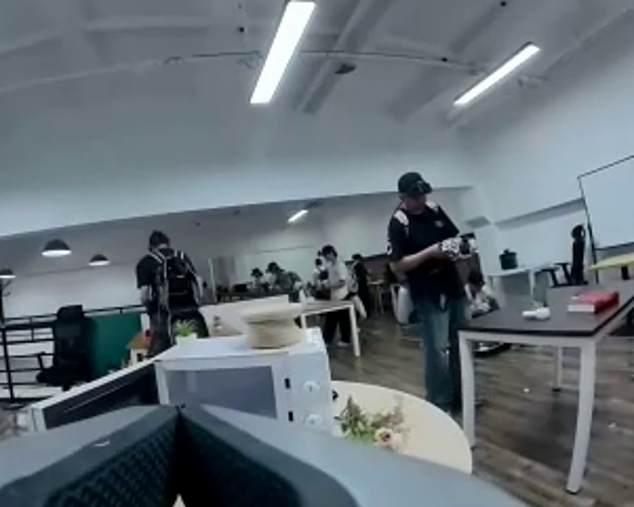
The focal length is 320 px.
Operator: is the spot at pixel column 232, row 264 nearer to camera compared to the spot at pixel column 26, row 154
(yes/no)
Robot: No
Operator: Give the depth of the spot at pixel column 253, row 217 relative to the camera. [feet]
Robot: 18.6
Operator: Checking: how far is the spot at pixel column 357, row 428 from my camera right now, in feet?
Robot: 2.6
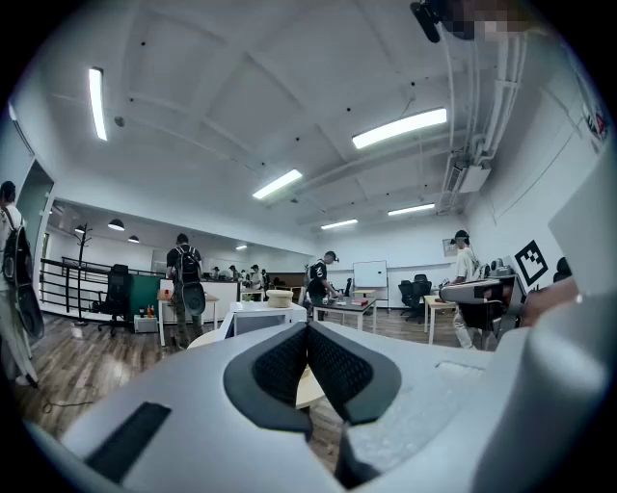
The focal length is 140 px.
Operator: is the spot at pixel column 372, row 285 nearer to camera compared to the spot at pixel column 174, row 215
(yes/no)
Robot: No
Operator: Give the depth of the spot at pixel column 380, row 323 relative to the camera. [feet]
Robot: 11.0
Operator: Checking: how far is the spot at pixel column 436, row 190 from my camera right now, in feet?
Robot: 10.1
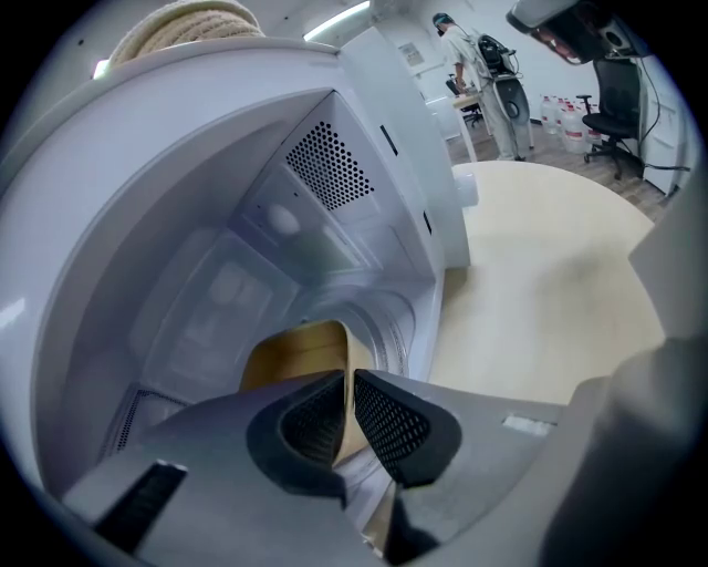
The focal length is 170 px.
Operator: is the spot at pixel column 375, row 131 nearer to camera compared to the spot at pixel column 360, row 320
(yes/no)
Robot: Yes
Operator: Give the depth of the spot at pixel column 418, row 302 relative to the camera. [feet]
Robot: 0.6
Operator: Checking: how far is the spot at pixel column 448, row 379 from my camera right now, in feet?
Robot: 0.5
